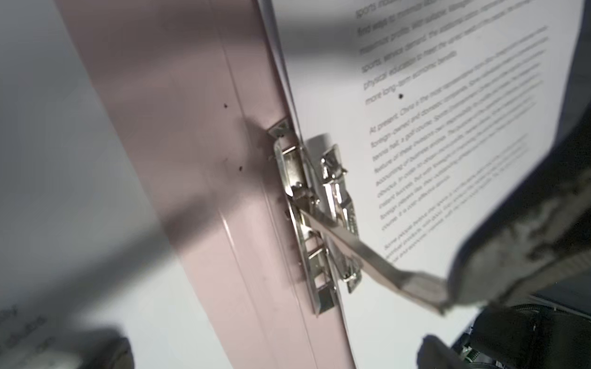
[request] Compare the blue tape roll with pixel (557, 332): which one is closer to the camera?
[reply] no blue tape roll visible
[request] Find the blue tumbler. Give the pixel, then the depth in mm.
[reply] not found
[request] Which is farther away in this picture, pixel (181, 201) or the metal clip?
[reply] metal clip
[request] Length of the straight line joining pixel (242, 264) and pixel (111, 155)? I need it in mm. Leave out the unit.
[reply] 62
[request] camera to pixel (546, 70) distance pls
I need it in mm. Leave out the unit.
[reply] 223
